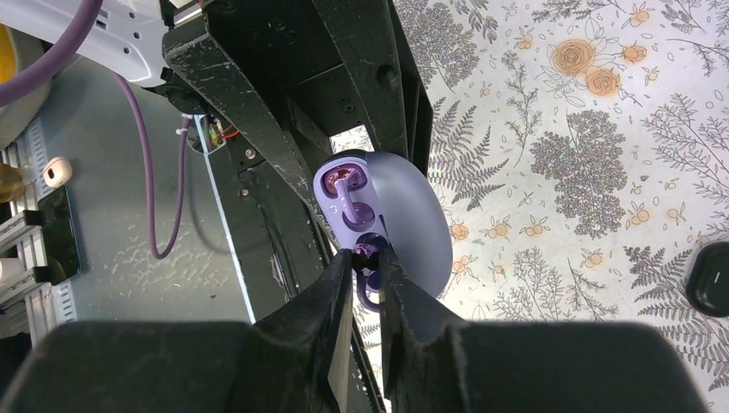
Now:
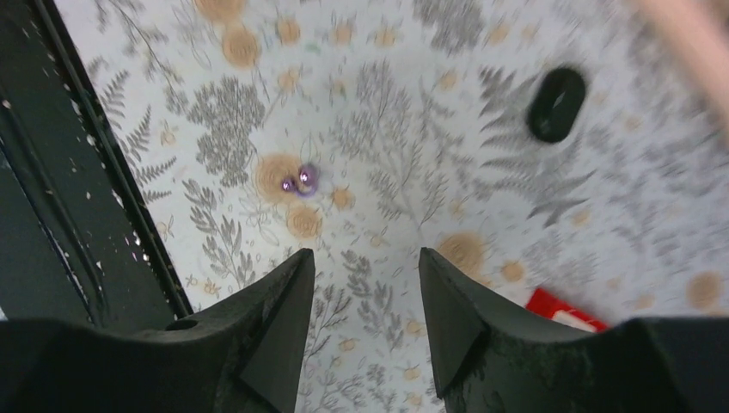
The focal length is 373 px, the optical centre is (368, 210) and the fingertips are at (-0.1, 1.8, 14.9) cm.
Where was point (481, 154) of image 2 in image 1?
[639, 322]
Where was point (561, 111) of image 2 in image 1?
[722, 287]
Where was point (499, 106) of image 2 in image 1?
[650, 279]
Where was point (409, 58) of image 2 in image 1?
[557, 242]
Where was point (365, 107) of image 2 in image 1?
[522, 283]
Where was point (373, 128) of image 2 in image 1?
[531, 300]
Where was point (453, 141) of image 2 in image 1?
[607, 310]
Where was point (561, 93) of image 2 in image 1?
[718, 271]
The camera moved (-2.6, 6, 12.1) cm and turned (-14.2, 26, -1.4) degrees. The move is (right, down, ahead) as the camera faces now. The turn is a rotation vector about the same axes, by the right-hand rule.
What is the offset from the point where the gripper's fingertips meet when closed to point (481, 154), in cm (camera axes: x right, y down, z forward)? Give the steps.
Match in image 1: (639, 322)
Lens distortion: small
Corrected for the turn = (639, 322) rotated by (14.2, -26, 1.4) degrees = (427, 218)
Disparity in y = 218 - 154 = 64 px
Pixels from centre = 218 - 210 = 8 px
Depth = (focal length * move down - pixels from centre * move ahead) / disparity = (373 * 6 - 8 * 12.1) / 64 = (2238 - 96.8) / 64 = 2141.2 / 64 = 33.5 cm
Right of the camera = (x - centre x) * depth / focal length = (481 - 368) * 33.5 / 373 = 10.1 cm
Down from the camera = (y - centre y) * depth / focal length = (154 - 210) * 33.5 / 373 = -5.0 cm
From the fingertips = (right, down, depth) - fingertips = (10.1, -5.0, 33.5) - (-0.1, 1.8, 14.9) = (10.2, -6.8, 18.6) cm
If I closed now, would that point be between the fingertips? no
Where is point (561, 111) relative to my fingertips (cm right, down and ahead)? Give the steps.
Match in image 1: (722, 287)
Lens distortion: small
Corrected for the turn = (722, 287) rotated by (14.2, -26, 1.4) degrees = (482, 190)
Disparity in x = 482 - 561 = -79 px
Pixels from centre = 482 - 368 = 114 px
Depth = (focal length * move right - pixels from centre * move ahead) / disparity = (373 * (-2.6) - 114 * 12.1) / (-79) = (-969.8 - 1379.4) / (-79) = -2349.2 / (-79) = 29.7 cm
Right of the camera ≈ 15.6 cm
Down from the camera ≈ -8.0 cm
From the fingertips = (right, down, depth) - fingertips = (15.6, -8.0, 29.7) - (-0.1, 1.8, 14.9) = (15.7, -9.8, 14.8) cm
If I closed now, would that point be between the fingertips? no
